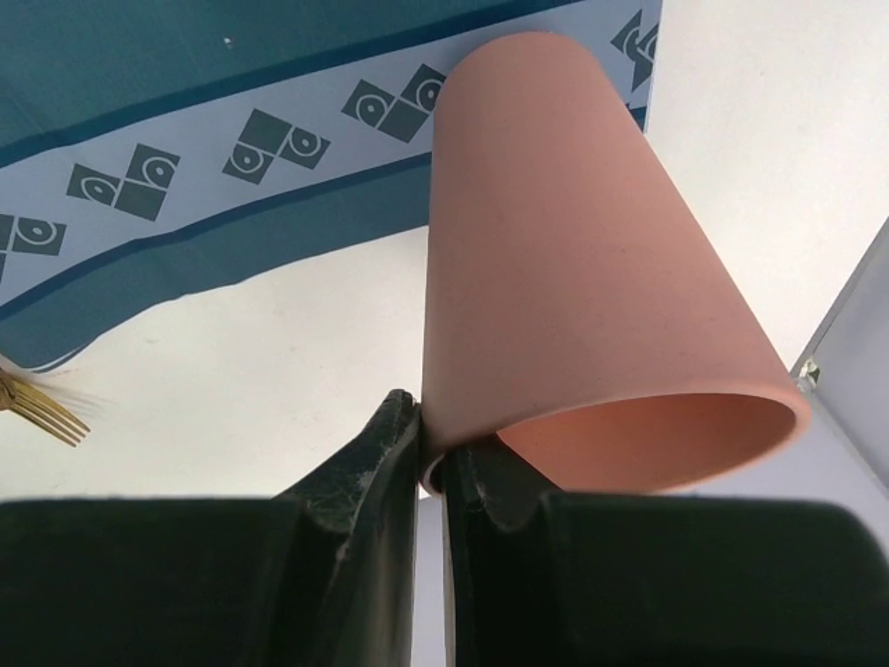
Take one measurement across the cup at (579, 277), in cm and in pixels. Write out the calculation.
Real span ≈ 7.0 cm
Endpoints: (423, 372), (689, 211)
Span in pixels = √((689 - 423)² + (372 - 211)²) = 311 px
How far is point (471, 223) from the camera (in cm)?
12.7
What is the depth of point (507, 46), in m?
0.159
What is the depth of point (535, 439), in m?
0.156
